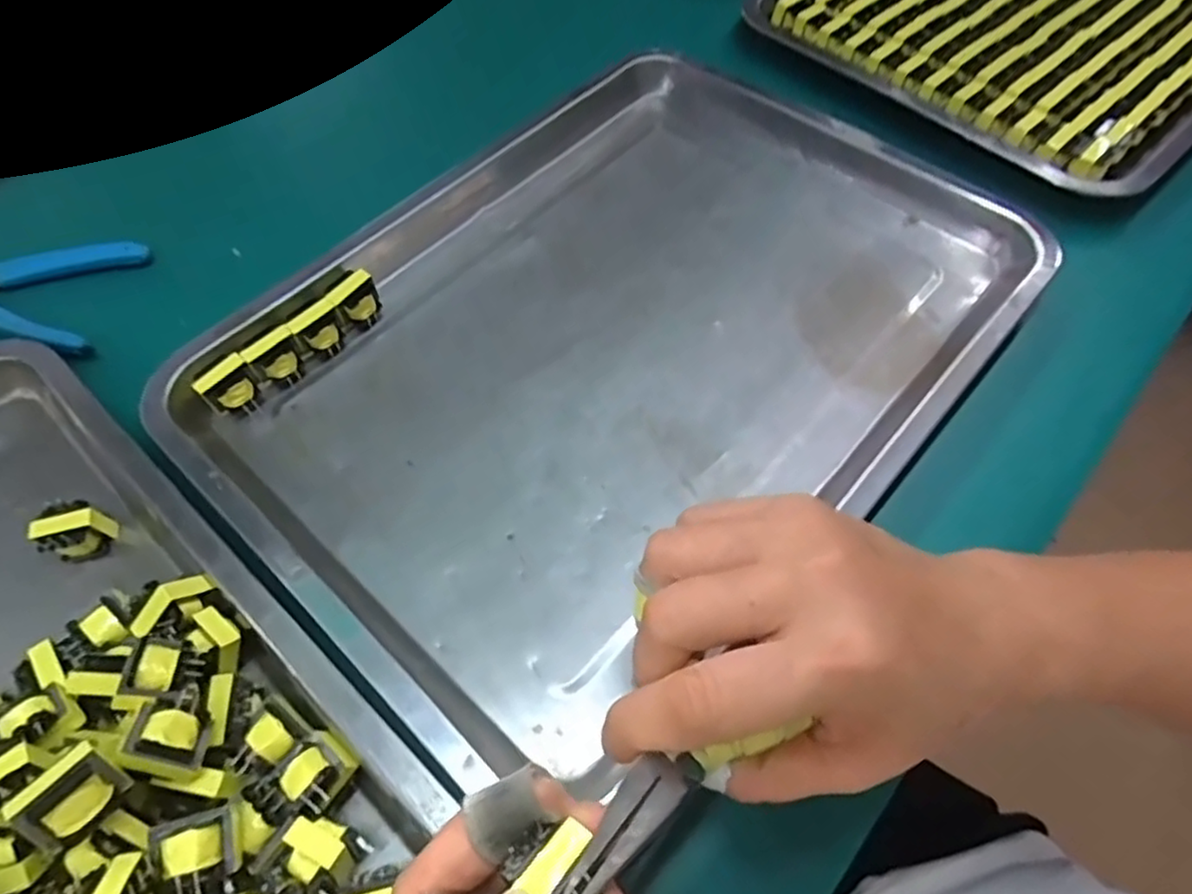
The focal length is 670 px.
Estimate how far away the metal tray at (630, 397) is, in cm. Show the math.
Opposite edges: (427, 748), (1027, 218)
Actual size ≈ 41.0 cm
Size in the image = √((1027 − 427)² + (748 − 218)²) = 801 px
Depth = focal length × actual size ÷ size in the image = 670 × 41.0 ÷ 801 = 34.3 cm
